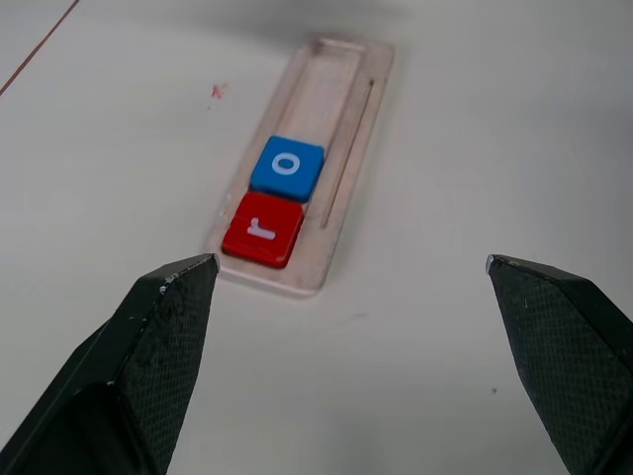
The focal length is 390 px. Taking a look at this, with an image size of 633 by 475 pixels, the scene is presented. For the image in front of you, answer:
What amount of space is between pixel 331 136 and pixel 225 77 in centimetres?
7.8

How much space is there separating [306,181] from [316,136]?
0.117ft

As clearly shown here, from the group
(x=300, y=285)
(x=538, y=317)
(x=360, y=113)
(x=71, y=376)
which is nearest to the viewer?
(x=71, y=376)

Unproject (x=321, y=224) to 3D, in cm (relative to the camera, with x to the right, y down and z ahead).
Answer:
(0.3, -0.7, 18.8)

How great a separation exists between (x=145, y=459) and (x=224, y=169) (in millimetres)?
161

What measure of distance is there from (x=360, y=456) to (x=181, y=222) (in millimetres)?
131

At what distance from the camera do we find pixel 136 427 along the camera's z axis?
0.199 ft

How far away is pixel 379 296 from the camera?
0.581ft

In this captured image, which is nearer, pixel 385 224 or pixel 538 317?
pixel 538 317

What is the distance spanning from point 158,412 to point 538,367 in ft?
0.24

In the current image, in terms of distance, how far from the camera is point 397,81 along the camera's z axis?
9.21 inches

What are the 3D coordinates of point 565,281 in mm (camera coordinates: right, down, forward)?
(48, 8, 75)

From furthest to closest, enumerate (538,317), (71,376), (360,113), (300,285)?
(360,113) → (300,285) → (538,317) → (71,376)

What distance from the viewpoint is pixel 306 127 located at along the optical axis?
21.8cm

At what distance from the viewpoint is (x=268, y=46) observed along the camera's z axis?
0.25 meters

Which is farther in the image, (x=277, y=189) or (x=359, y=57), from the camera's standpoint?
(x=359, y=57)

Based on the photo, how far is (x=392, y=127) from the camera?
0.22 metres

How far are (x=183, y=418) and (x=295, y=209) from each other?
0.12 metres

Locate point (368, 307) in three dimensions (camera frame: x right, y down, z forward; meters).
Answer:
(0.023, 0.031, 0.175)

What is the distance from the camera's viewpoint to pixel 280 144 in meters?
0.20

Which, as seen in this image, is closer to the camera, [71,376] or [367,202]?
[71,376]

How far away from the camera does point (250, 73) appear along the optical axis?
0.778 feet

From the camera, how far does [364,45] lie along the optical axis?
9.75 inches
